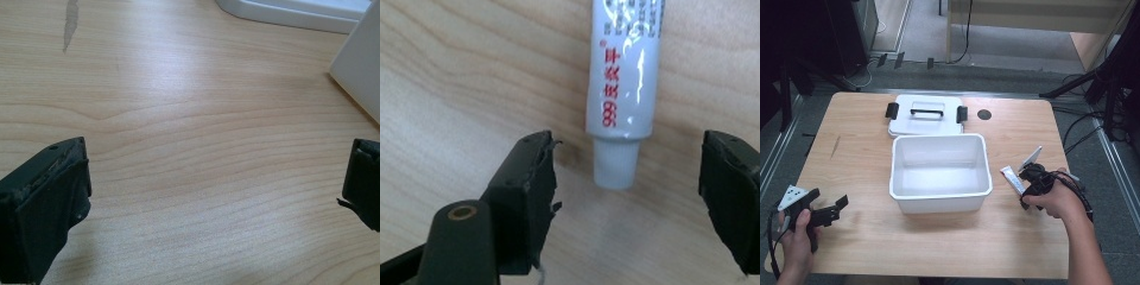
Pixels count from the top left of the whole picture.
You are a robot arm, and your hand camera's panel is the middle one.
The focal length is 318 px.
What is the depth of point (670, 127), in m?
0.113
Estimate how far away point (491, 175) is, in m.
0.117
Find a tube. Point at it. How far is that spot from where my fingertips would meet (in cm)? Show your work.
Where the fingertips would meet: at (627, 156), depth: about 11.2 cm
Tube: at (626, 57), depth: about 8.6 cm
Forward = object depth - fingertip depth = 8.6 - 11.2 = -2.6 cm
Right of the fingertips: about -0.2 cm
Down from the fingertips: about -2.8 cm
Total distance = sqrt(forward^2 + right^2 + down^2) = sqrt((-2.6)^2 + (-0.2)^2 + (-2.8)^2) = 3.8 cm
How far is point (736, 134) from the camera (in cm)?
11.4
